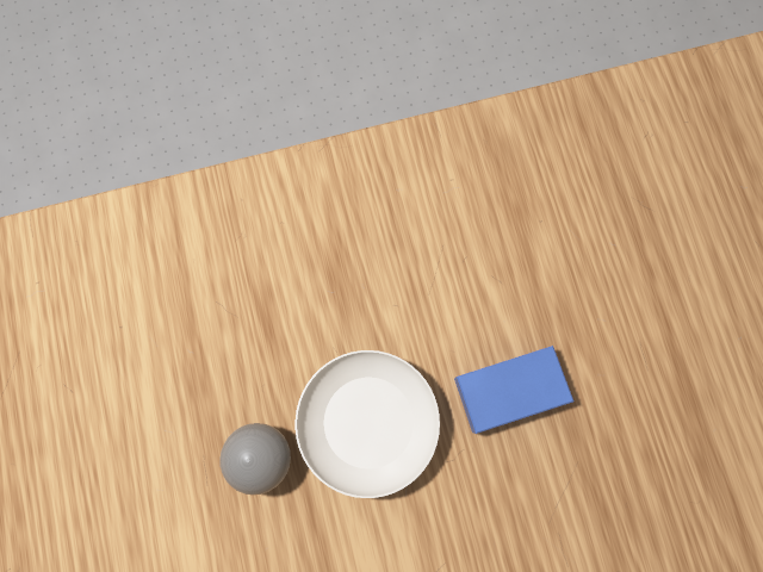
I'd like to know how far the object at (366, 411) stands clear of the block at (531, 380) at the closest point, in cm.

1.7

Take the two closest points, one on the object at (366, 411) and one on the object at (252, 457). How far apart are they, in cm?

0.6

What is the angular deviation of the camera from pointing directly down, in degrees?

12

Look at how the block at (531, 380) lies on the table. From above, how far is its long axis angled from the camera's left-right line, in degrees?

18

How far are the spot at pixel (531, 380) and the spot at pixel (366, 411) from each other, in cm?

9.9

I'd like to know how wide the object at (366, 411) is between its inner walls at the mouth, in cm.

8.1

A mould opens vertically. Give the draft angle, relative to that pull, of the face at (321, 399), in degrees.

53

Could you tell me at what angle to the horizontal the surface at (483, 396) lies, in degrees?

0

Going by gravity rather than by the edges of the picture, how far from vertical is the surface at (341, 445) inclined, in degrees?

90

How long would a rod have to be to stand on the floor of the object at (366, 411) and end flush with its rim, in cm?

1.8

